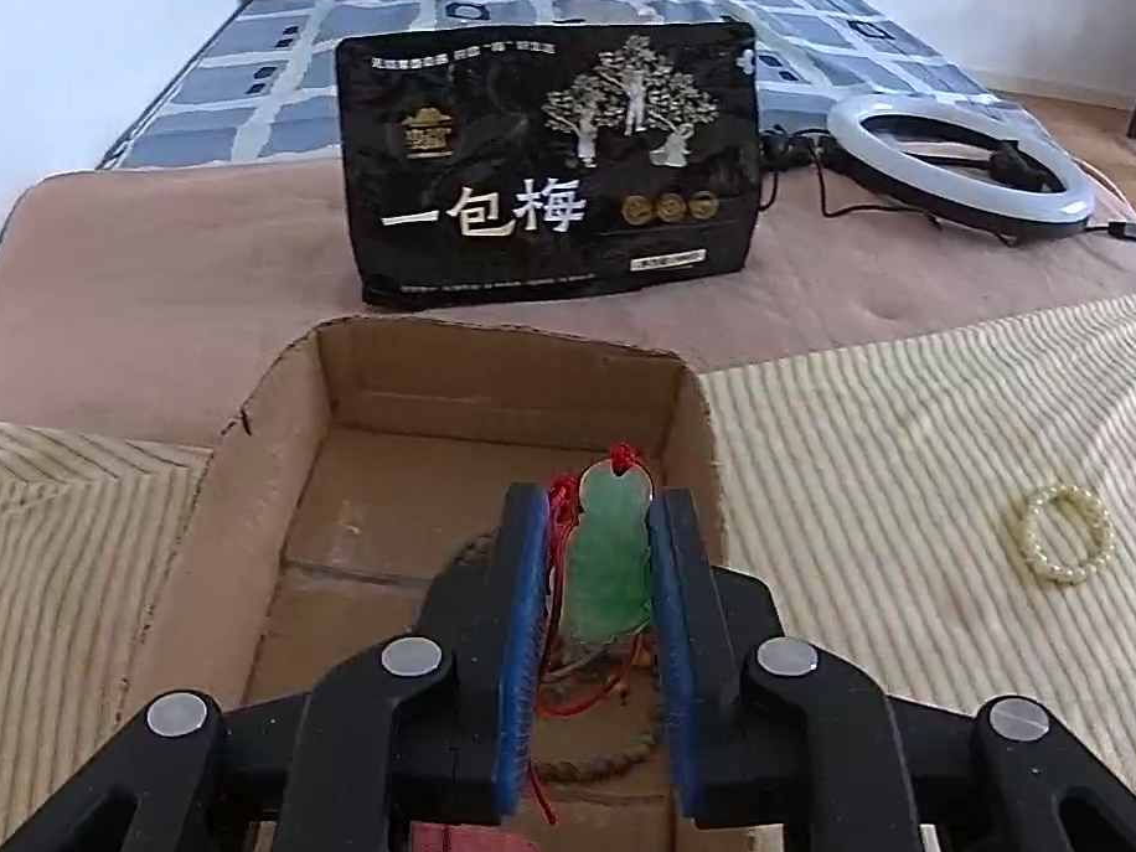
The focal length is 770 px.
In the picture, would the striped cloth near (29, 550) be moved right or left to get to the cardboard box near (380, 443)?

right

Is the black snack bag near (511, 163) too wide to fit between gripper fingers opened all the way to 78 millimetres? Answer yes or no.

yes

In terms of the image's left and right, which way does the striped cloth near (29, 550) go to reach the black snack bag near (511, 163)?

right

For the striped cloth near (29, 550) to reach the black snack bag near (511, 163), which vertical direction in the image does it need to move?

up

